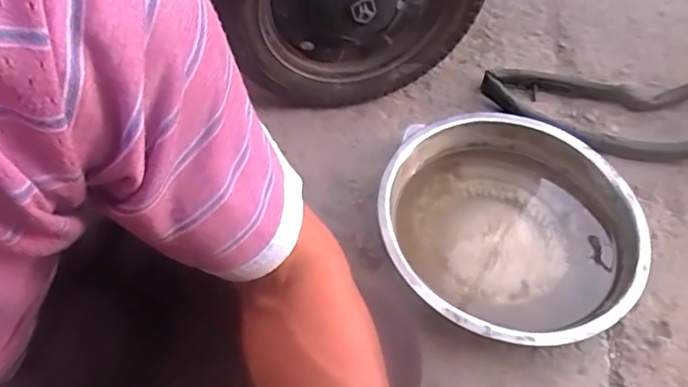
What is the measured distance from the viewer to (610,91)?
1.13 metres

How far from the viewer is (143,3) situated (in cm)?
22.7

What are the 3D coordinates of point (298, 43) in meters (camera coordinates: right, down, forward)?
(-0.076, -0.252, 0.939)

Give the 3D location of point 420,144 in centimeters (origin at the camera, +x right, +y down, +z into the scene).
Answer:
(11.8, -7.6, 86.7)

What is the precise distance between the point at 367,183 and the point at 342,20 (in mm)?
269

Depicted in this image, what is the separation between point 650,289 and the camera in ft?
2.81

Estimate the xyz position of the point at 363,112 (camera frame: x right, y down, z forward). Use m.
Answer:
(0.037, -0.155, 1.063)

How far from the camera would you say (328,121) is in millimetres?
1049

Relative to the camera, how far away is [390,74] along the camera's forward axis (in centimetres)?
104.3

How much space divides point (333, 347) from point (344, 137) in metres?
0.69

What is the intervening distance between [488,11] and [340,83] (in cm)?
47.8

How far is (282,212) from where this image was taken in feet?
1.16

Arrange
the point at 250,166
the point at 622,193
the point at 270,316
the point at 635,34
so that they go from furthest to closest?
the point at 635,34, the point at 622,193, the point at 270,316, the point at 250,166

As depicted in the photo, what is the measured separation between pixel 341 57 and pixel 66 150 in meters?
0.80

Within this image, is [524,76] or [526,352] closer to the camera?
[526,352]

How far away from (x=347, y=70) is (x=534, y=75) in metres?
0.39

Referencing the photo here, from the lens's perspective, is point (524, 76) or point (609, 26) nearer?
point (524, 76)

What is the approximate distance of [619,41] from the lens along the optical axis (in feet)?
4.11

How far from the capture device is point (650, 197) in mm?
983

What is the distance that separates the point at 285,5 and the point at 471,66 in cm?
46.3

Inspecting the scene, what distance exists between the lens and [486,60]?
118.2 centimetres

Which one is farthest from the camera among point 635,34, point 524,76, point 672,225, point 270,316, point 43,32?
point 635,34

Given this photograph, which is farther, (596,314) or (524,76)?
(524,76)
